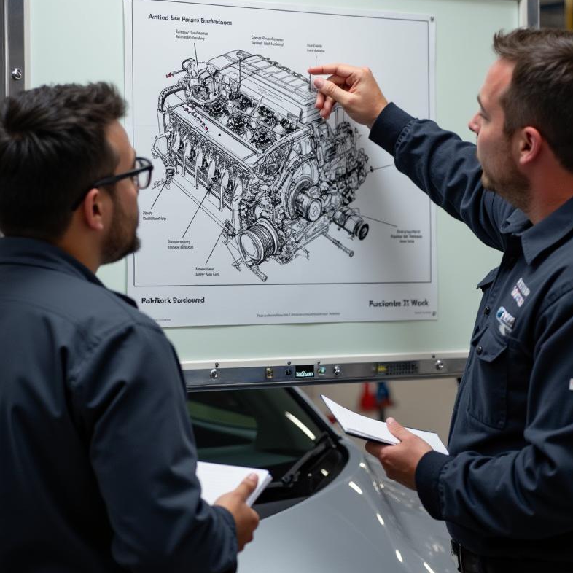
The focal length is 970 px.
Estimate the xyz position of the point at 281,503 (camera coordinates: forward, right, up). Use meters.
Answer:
(2.61, -0.01, -0.58)

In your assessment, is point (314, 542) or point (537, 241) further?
point (314, 542)

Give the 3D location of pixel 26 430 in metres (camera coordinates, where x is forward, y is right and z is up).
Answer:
(1.33, -0.36, -0.20)

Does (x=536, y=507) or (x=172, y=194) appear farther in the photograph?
(x=172, y=194)

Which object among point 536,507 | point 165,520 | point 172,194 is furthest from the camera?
point 172,194

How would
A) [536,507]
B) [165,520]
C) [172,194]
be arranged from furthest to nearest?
1. [172,194]
2. [536,507]
3. [165,520]

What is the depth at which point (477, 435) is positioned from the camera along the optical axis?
1.75m

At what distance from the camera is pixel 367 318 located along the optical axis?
2.40m

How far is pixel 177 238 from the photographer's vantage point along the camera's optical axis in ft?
7.27

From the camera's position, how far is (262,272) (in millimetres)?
2295

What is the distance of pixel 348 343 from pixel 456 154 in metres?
0.53

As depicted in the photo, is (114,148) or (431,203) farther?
(431,203)

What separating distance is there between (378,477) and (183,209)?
1.11 m

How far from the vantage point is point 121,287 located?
7.18 ft

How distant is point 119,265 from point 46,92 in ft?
2.57

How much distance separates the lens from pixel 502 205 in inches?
82.9

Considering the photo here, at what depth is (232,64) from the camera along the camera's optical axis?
2260mm

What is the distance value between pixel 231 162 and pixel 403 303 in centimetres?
57

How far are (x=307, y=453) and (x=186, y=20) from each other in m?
1.34

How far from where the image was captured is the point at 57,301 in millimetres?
1368

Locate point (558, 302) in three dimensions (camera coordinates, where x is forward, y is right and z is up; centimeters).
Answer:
(158, 44, -3)

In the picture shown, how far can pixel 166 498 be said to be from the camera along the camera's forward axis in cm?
131

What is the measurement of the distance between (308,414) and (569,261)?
1.67m
